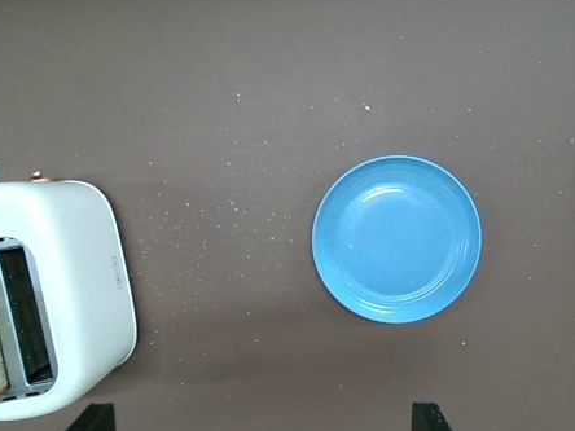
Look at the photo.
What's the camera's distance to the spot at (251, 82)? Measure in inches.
approx. 23.8 inches

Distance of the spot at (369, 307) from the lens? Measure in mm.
approx. 597 millimetres

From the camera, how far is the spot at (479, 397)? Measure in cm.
approx. 61.5 centimetres

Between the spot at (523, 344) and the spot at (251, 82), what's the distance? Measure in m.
approx. 0.463 metres

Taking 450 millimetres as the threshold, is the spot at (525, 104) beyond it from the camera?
yes

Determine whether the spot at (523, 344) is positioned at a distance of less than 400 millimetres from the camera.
no

